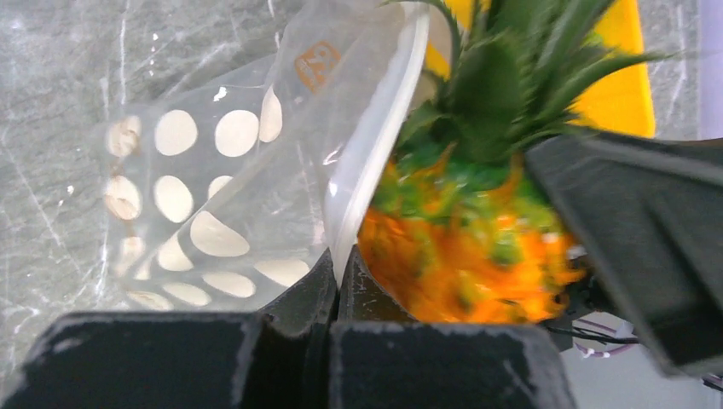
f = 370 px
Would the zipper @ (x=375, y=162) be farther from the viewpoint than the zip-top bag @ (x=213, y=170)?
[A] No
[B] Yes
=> [A] No
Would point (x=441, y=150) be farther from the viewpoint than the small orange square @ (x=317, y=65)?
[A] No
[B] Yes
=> [A] No
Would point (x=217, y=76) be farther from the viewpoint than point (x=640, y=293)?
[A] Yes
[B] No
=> [A] Yes
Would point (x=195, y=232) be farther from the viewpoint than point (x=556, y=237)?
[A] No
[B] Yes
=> [B] Yes
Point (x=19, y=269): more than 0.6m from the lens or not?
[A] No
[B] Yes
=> [A] No
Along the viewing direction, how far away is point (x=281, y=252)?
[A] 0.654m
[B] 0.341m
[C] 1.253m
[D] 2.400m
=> [B] 0.341m
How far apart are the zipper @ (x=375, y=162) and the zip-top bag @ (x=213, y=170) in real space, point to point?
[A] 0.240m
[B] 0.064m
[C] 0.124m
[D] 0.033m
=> [A] 0.240m
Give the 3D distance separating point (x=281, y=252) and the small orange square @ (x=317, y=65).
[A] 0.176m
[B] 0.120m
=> [A] 0.176m
